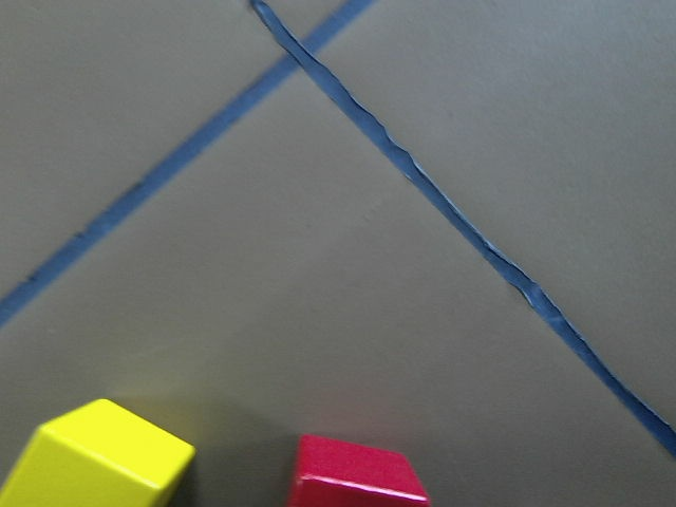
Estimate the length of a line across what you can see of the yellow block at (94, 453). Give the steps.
Physical span ≈ 6.6 cm
Edges: (23, 453), (194, 453)
Span in pixels = 194 - 23 = 171 px
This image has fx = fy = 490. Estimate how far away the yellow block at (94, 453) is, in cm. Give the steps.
Distance = focal length × physical span / span in pixels = 490 × 6.6 / 171 = 18.9 cm
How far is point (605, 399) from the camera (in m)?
0.234
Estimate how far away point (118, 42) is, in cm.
23.8
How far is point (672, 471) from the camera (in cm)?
23.3
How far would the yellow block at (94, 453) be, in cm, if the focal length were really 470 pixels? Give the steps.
Distance = focal length × physical span / span in pixels = 470 × 6.6 / 171 = 18.1 cm
